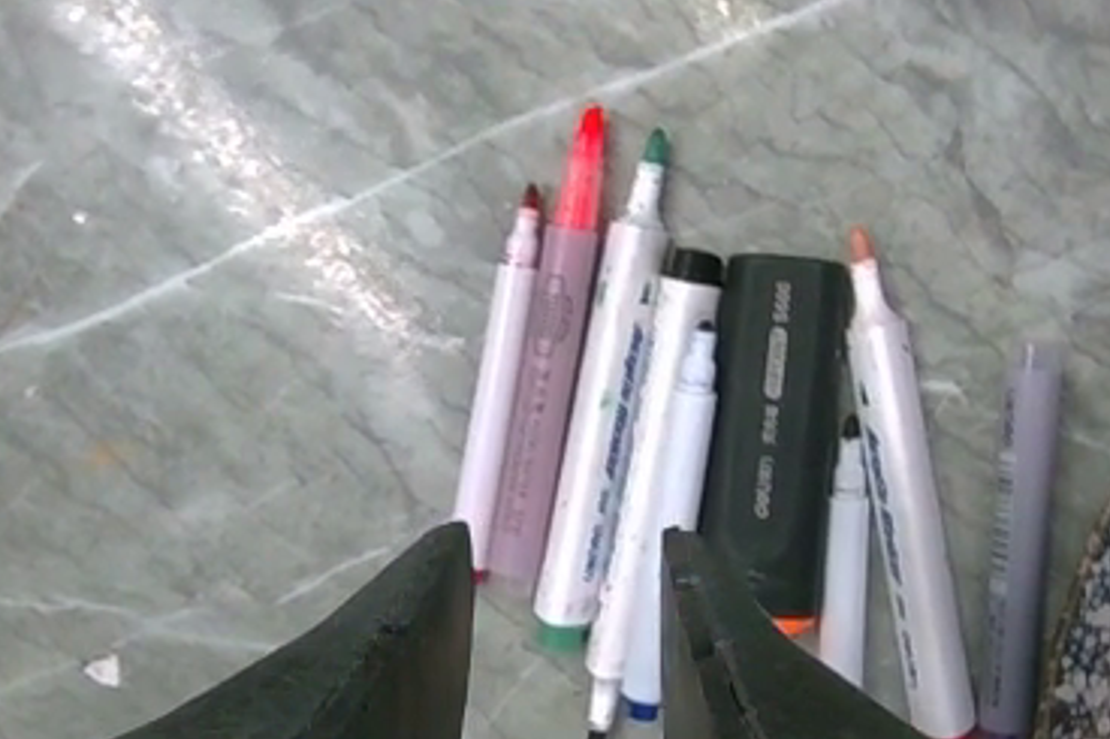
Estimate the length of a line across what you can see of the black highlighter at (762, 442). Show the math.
Physical size ≈ 2.5 cm
Opposite edges: (713, 438), (837, 449)
Apparent size = √((837 - 713)² + (449 - 438)²) = 124 px
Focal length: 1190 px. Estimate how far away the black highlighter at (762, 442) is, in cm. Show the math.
Depth = focal length × physical size / apparent size = 1190 × 2.5 / 124 = 24.0 cm
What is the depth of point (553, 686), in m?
0.267
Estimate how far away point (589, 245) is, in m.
0.247
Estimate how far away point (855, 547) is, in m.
0.245
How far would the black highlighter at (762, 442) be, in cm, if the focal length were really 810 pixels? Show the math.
Depth = focal length × physical size / apparent size = 810 × 2.5 / 124 = 16.3 cm
